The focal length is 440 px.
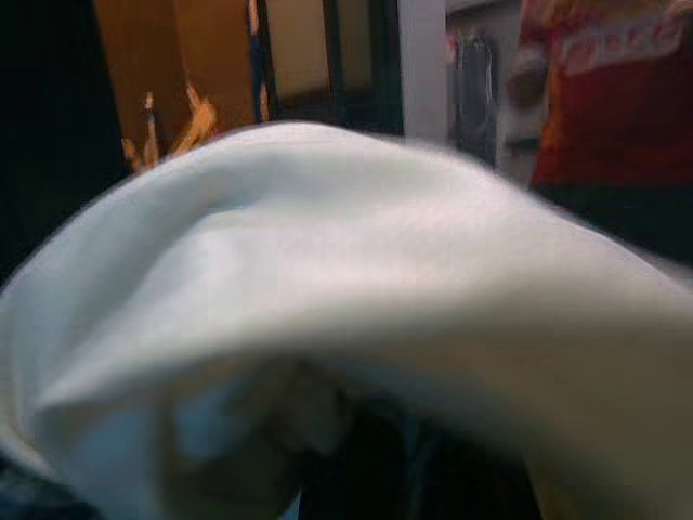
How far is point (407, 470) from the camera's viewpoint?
0.061 m

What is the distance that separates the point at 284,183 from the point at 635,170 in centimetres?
106.2

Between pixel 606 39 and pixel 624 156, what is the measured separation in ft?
0.773

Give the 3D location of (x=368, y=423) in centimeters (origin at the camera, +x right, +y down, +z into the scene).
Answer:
(0.3, 2.5, 6.4)

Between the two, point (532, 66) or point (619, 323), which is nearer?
point (619, 323)

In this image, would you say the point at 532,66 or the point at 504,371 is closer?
the point at 504,371

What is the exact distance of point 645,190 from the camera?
0.916 metres

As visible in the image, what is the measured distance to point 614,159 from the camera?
92.3cm

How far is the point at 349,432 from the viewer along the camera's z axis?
2.56 inches

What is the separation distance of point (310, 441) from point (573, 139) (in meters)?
1.053

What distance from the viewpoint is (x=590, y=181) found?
955 mm

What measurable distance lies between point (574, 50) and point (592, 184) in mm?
282

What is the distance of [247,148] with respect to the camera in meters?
0.067

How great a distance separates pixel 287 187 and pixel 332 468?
0.138ft

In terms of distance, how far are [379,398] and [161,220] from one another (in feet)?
0.135

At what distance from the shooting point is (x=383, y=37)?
3.011 ft

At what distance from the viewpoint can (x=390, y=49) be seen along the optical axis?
0.934 m

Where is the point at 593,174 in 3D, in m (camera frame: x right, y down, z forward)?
(0.540, -0.175, 0.948)

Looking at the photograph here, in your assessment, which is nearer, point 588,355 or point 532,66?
point 588,355

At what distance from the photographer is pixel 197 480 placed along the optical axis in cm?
6.4

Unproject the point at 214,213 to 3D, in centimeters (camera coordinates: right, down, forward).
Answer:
(-1.9, -0.6, 6.4)
